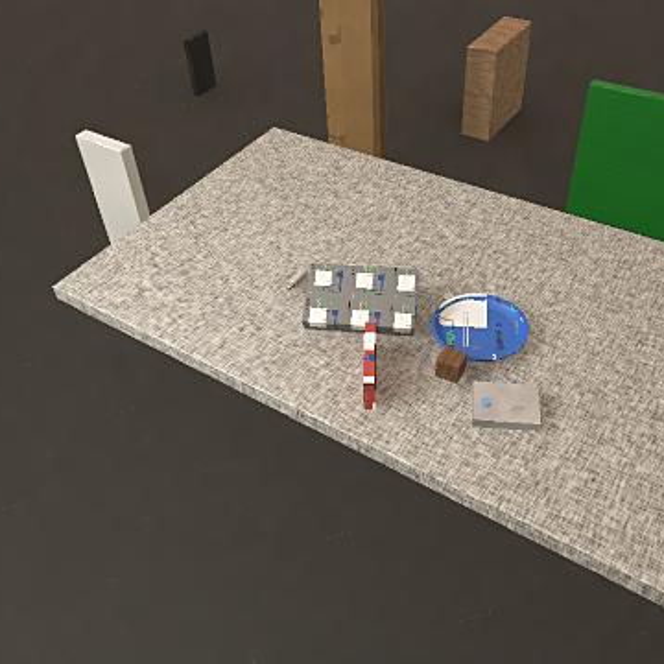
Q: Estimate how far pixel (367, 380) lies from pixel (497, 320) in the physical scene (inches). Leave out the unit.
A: 10
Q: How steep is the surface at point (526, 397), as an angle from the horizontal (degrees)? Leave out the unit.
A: 1
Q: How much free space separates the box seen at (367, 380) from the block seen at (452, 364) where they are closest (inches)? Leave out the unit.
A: 3
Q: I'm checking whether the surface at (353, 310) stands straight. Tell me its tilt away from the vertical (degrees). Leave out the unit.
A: 68
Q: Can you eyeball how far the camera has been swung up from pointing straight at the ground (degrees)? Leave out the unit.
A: 46
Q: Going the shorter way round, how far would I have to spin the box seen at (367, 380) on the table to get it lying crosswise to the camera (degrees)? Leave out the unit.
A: 87
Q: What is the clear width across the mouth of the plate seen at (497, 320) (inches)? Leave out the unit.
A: 5
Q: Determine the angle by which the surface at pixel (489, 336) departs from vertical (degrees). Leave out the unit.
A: 90
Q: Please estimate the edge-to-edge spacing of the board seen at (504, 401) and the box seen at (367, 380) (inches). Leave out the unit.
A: 5
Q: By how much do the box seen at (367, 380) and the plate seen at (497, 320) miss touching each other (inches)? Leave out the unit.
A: 3
